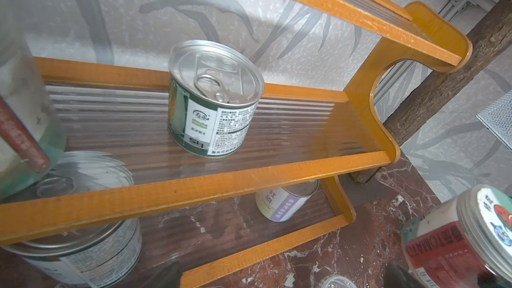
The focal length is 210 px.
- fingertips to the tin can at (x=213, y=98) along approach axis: 9.0 cm
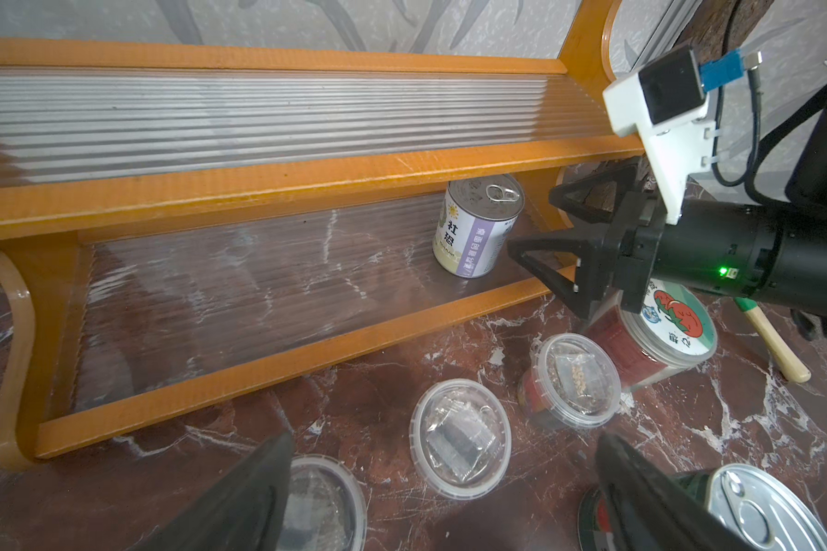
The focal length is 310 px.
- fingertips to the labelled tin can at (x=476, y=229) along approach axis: 20.8 cm
